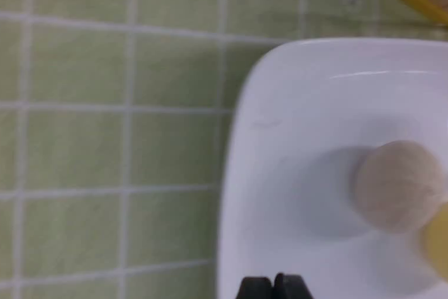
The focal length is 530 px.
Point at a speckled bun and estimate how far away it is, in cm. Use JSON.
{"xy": [400, 172], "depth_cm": 28.8}
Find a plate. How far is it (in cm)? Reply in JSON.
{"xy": [342, 94], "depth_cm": 30.6}
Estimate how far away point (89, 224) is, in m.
0.26
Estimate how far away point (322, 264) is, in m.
0.31
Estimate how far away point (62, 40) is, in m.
0.26
